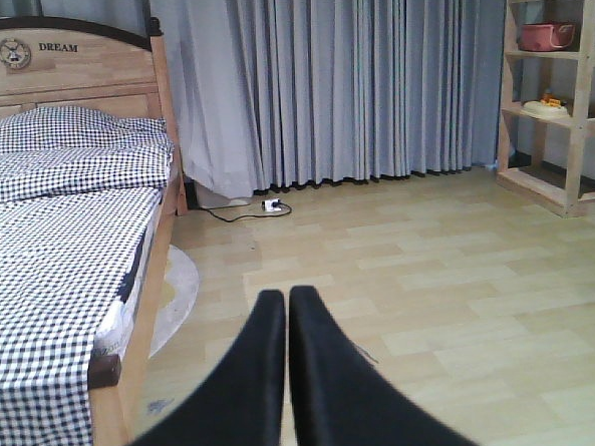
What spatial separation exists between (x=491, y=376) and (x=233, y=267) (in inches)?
47.91

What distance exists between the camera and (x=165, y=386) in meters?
1.56

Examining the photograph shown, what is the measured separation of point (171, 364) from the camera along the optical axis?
5.461 feet

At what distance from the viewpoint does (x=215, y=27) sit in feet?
9.01

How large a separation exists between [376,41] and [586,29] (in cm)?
114.3

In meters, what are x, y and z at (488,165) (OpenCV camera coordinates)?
(1.323, -0.400, 3.494)

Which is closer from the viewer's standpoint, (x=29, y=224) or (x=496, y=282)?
(x=29, y=224)

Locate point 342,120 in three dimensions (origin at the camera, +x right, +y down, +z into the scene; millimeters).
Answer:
(292, -660, 3182)

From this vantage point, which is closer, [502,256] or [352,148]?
[502,256]

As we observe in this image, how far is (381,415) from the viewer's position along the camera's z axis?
7.0cm

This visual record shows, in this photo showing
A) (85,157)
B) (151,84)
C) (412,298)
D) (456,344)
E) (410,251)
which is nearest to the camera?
(456,344)

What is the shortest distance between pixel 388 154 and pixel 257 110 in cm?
92.2

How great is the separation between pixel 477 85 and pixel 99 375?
3.02 meters

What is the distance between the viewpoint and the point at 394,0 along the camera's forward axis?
2.98 m

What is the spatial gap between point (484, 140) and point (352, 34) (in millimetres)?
1178

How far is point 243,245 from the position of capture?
2.52 m

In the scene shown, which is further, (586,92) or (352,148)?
(352,148)

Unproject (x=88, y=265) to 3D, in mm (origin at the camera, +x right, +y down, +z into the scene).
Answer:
(-535, 108, 1277)

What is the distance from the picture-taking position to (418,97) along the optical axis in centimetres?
321.4

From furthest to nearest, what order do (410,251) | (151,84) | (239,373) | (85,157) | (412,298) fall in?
(151,84) → (410,251) → (85,157) → (412,298) → (239,373)

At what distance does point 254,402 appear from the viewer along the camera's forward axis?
0.07 metres

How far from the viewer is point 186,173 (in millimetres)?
2880

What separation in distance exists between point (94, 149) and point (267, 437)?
2.30m
